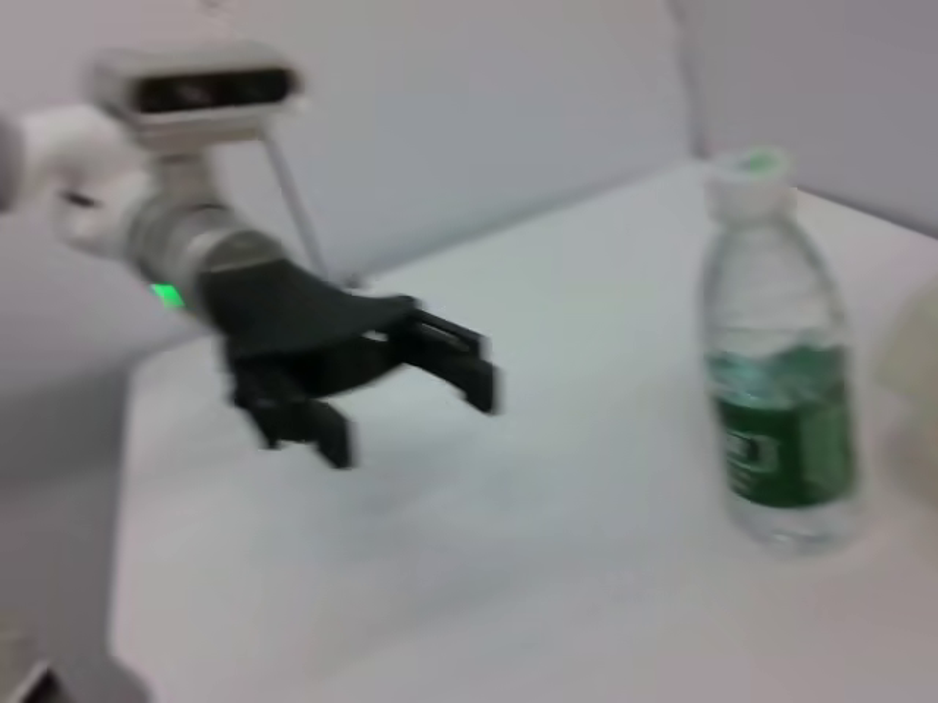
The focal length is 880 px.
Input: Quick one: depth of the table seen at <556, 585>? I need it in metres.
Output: Maybe 0.431 metres.
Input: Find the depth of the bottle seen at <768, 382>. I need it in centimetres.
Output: Maybe 37.5 centimetres.
